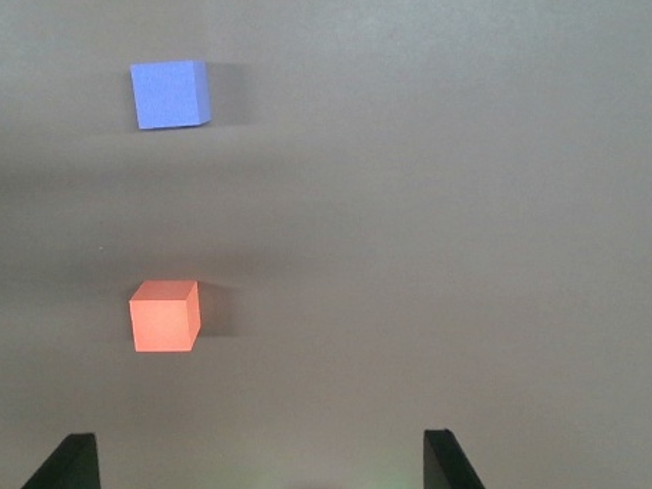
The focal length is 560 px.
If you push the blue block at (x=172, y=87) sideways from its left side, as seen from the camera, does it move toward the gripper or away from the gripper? toward the gripper
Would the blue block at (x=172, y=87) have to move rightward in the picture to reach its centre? yes
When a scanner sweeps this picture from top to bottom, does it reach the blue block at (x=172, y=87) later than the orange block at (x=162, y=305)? no
